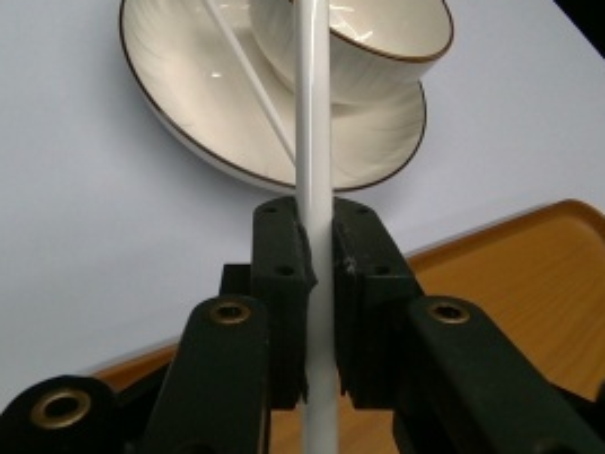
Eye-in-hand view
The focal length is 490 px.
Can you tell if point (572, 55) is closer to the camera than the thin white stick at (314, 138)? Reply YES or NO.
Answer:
NO
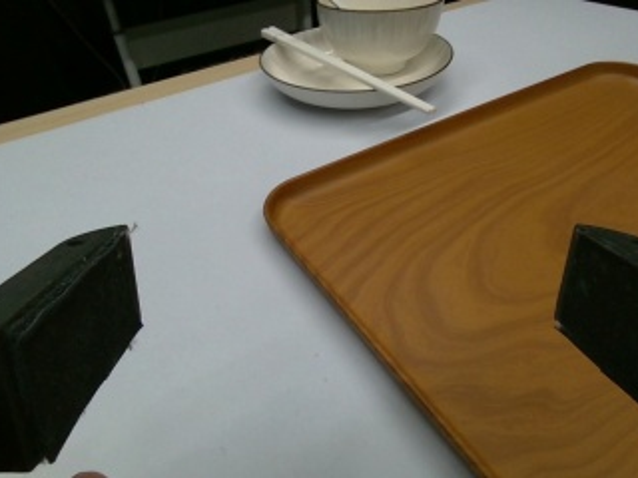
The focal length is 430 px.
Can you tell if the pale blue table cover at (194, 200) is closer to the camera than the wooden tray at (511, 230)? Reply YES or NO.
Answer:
NO
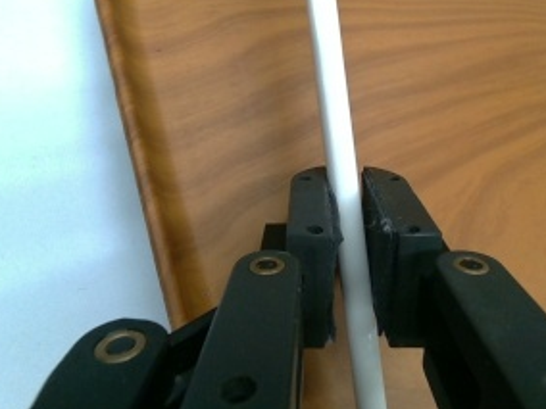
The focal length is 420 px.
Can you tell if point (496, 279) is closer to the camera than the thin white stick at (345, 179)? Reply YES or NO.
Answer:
YES
